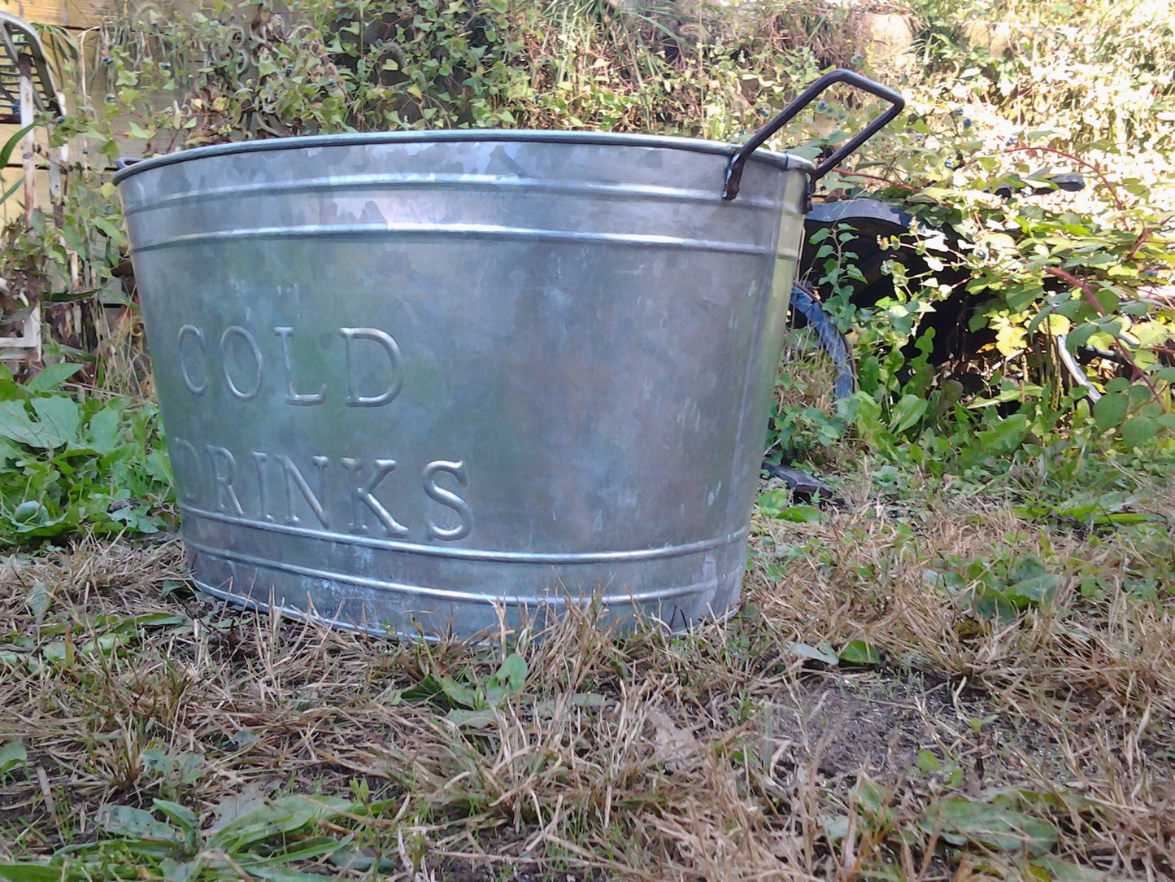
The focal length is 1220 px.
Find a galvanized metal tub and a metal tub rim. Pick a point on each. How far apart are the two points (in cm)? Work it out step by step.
Galvanized metal tub: pixel (464, 367), depth ≈ 80.0 cm
Metal tub rim: pixel (456, 137), depth ≈ 76.8 cm
Gap in the image plane ≈ 14.3 cm
Depth gap = 80.0 − 76.8 = 3.2 cm
Straight-line distance = √(gap in the image plane² + depth gap²) = √(14.3² + 3.2²) = 14.7 cm
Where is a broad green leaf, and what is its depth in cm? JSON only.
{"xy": [990, 826], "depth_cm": 64.4}
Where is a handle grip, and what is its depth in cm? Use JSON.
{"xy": [800, 106], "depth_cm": 75.5}
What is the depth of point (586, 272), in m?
0.79
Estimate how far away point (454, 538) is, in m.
0.83
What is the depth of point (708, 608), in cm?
89.5
